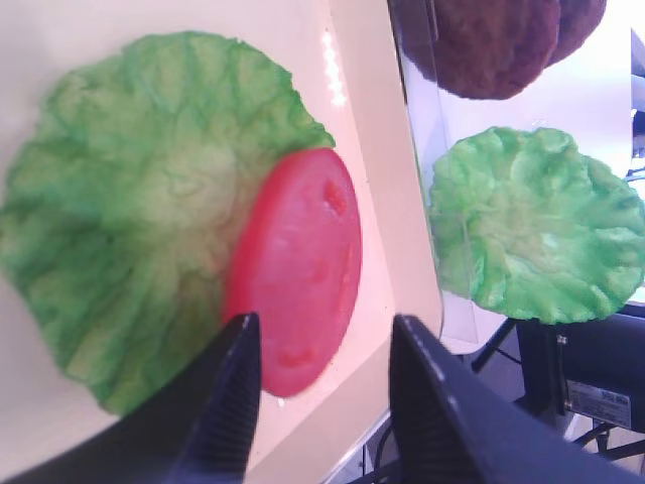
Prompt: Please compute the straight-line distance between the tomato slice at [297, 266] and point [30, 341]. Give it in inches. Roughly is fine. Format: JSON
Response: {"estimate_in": 3}

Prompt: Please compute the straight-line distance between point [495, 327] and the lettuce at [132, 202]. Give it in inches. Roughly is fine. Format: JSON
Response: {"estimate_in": 12}

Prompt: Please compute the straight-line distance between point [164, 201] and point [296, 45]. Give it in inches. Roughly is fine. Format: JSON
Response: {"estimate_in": 4}

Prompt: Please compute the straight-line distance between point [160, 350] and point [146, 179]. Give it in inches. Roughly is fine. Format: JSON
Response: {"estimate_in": 2}

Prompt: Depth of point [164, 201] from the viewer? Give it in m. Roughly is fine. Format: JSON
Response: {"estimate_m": 0.15}

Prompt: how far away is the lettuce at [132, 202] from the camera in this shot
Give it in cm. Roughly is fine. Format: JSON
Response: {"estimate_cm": 14}

